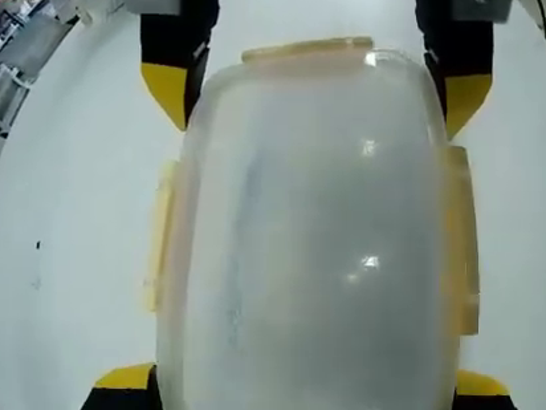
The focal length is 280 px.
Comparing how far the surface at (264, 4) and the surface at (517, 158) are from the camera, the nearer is the surface at (517, 158).
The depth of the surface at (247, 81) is 0.138 meters.
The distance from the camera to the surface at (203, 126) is 0.133 meters.
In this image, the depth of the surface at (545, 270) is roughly 0.106 meters.
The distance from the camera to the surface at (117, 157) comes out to 0.248 meters.
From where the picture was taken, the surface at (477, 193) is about 0.137 meters away.
